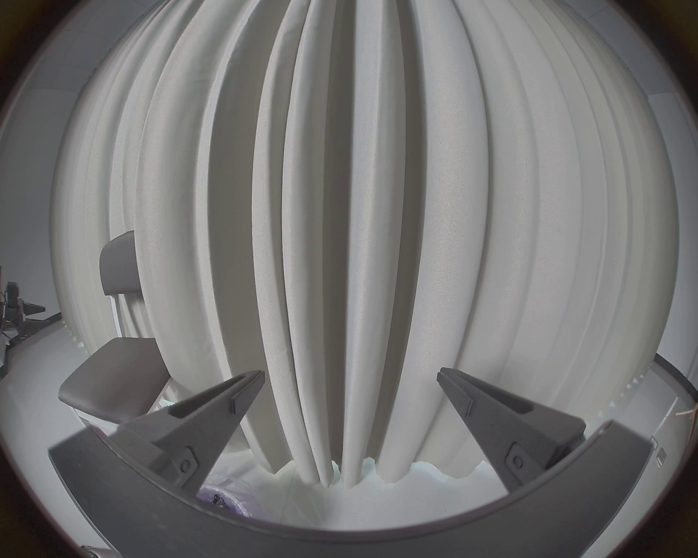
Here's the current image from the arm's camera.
> Taking 66 centimeters as the threshold, is the spot at pixel x=508, y=237 beyond it from the camera? (yes/no)
No.
> Give the 3D distance separating the spot at pixel x=299, y=294 and the spot at pixel x=441, y=211. In centimetres, please. A rough figure will do.
24 centimeters.
> What's the camera depth reading for the spot at pixel x=299, y=294? In centimetres, please. A rough figure will do.
25 centimeters.
> Less than 18 centimeters between the lens and the spot at pixel x=441, y=211? (yes/no)
No.
> From the camera, how far is the spot at pixel x=485, y=184? In centimetres, please. A rough figure will do.
23 centimeters.
> What's the distance from my viewpoint to the spot at pixel x=317, y=397? In centimetres, please. A rough figure will do.
31 centimeters.
